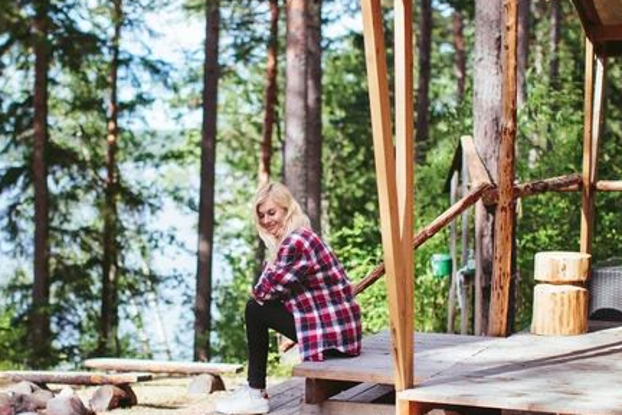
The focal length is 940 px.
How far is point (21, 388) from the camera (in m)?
8.602
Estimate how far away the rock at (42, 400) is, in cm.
825.8
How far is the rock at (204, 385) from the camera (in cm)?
928.1
